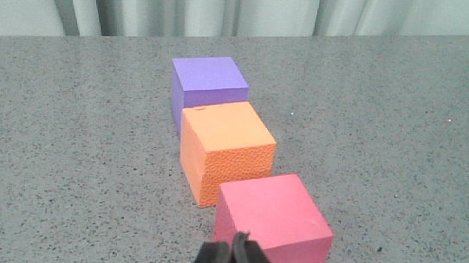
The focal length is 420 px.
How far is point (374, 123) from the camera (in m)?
0.471
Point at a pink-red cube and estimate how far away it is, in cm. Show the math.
Location: (276, 225)
Endpoints: (221, 185), (328, 253)
Span in the image = √((328 - 221)² + (253 - 185)²) = 127 px
Actual span ≈ 8.1 cm
Depth = focal length × actual span / span in the image = 420 × 8.1 / 127 = 26.8 cm
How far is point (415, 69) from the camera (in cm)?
58.3
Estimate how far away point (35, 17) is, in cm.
54.0
